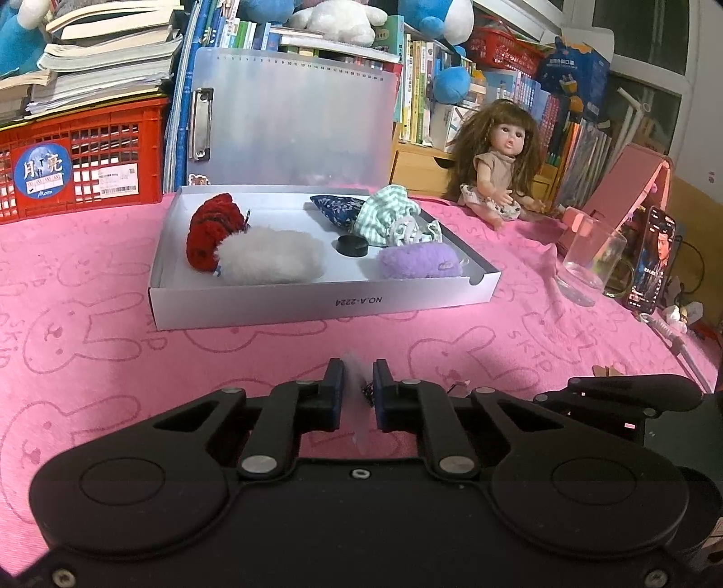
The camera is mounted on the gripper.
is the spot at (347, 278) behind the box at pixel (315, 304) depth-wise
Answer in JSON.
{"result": true}
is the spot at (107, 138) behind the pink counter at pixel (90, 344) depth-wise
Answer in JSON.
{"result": true}
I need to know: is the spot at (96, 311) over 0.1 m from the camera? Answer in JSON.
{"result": true}
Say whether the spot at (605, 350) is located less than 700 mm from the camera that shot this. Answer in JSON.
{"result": true}
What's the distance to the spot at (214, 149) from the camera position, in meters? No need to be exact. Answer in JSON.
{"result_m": 0.40}
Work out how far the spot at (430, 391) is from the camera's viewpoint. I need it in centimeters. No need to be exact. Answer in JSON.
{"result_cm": 10}
